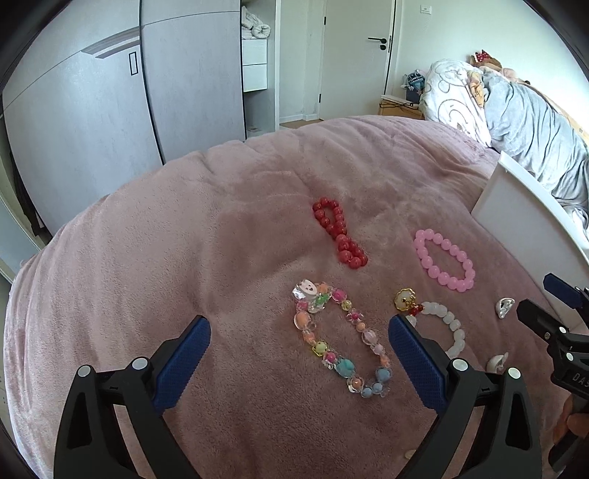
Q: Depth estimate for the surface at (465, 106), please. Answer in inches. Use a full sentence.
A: The surface at (465, 106) appears at a camera distance of 21.9 in.
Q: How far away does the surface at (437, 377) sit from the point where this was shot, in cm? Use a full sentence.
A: The estimated depth of the surface at (437, 377) from the camera is 5.9 cm.
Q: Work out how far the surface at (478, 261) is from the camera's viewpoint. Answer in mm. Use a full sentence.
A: The z-distance from the camera to the surface at (478, 261) is 196 mm.
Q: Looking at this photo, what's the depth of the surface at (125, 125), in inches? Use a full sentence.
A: The distance from the camera to the surface at (125, 125) is 31.3 in.
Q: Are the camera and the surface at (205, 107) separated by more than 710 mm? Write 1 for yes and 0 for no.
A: 1
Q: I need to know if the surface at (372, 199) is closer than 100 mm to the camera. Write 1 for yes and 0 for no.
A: 0
